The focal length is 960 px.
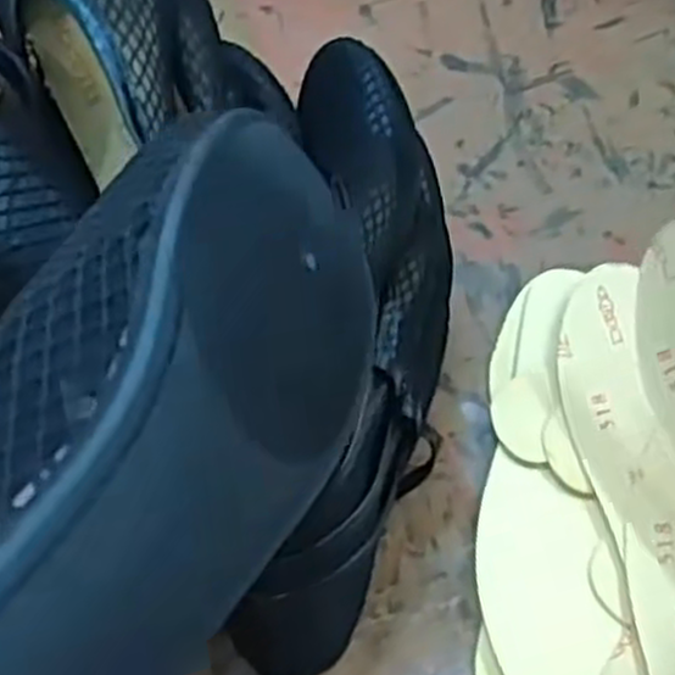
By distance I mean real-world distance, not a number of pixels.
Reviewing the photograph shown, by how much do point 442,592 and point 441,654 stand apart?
28 millimetres

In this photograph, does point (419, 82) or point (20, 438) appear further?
point (419, 82)

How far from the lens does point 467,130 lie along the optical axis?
60.4 centimetres

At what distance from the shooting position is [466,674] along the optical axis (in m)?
0.443

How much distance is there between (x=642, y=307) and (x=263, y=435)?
0.880ft

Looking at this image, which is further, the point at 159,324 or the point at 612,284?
the point at 612,284

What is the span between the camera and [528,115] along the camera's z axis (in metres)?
0.608

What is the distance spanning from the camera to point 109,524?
184mm

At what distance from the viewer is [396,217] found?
1.443 feet

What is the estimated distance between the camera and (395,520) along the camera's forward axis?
0.486 metres

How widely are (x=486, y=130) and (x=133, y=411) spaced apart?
0.456 m

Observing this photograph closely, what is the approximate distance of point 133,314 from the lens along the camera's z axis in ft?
0.664

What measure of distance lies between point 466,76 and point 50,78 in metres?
0.294

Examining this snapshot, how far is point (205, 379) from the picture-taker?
0.688 ft

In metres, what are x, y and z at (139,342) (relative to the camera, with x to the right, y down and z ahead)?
(-0.039, 0.001, 0.199)

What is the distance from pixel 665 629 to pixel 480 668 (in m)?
0.086

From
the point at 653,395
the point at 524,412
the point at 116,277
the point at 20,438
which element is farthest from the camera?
the point at 524,412

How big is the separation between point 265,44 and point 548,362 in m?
0.325

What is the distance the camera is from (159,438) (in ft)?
0.647

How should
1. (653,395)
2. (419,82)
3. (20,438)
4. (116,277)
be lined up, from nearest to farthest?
(20,438)
(116,277)
(653,395)
(419,82)

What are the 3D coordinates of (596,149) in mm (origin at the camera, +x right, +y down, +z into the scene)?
(164, -119, 586)

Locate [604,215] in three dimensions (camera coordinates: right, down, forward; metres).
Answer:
(0.160, -0.073, 0.555)
